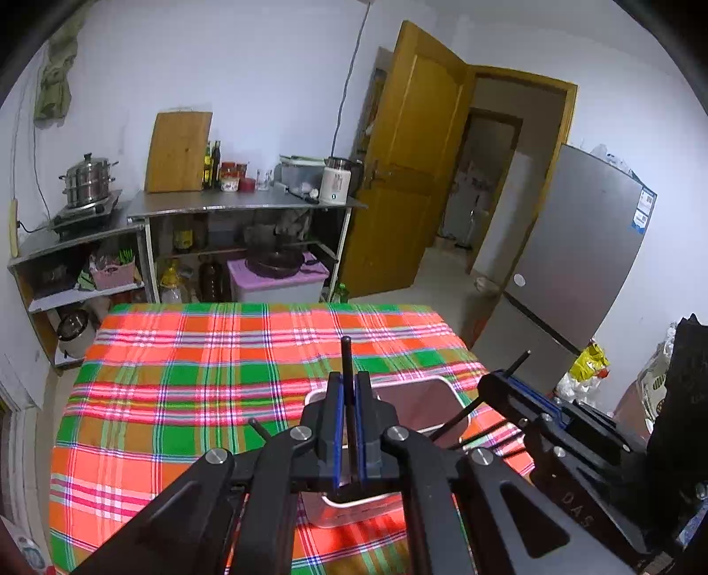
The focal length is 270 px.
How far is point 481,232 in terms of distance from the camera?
111.57 inches

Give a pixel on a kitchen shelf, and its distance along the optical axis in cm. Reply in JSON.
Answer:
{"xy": [248, 208], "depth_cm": 105.8}

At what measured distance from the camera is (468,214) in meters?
3.613

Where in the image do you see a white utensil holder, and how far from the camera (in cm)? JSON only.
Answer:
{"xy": [443, 389], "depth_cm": 26.6}

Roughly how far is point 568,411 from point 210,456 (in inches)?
7.37

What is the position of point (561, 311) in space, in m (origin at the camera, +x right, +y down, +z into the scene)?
(0.899, 0.010, 0.909)

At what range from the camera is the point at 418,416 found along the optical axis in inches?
11.29

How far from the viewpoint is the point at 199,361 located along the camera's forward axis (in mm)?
374

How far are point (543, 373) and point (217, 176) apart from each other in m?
1.913

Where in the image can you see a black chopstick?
(348, 367)

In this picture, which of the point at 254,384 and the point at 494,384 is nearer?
the point at 494,384

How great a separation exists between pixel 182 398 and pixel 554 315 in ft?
4.200

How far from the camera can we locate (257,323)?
1.611ft

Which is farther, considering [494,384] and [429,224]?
[429,224]

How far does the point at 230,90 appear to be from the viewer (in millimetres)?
985

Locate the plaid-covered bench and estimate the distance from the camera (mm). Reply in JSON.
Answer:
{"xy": [186, 398], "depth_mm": 305}

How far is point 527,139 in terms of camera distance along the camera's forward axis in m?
1.998

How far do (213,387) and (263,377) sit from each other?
2.96 inches

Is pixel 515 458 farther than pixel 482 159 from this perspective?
No

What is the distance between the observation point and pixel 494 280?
2797 millimetres

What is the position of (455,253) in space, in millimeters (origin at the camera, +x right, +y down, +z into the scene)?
(1462, -781, 3541)
